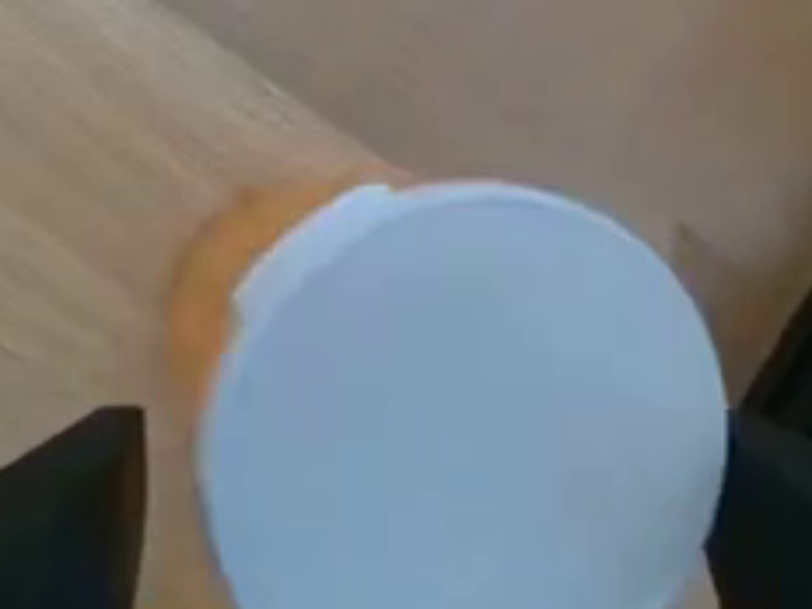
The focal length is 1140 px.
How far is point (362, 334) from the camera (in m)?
0.090
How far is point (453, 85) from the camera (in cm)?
20.8
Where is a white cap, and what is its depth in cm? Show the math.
Location: (467, 411)
Edges: (211, 392), (711, 517)
Apparent span = sqrt((711 - 211)^2 + (517 - 392)^2) = 515 px
Physical span: about 4.4 cm
Depth = focal length * physical span / apparent span = 1140 * 4.4 / 515 = 9.7 cm
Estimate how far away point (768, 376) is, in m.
0.230
